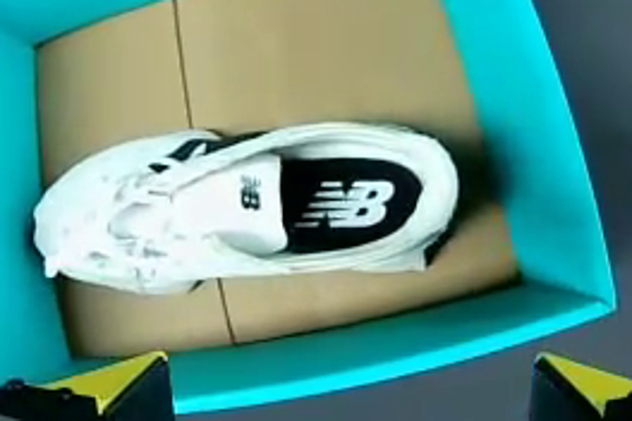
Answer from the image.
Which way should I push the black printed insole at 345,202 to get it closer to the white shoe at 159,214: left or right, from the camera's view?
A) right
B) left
B)
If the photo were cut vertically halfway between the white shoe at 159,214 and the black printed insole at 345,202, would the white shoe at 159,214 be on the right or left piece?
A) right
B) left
B)
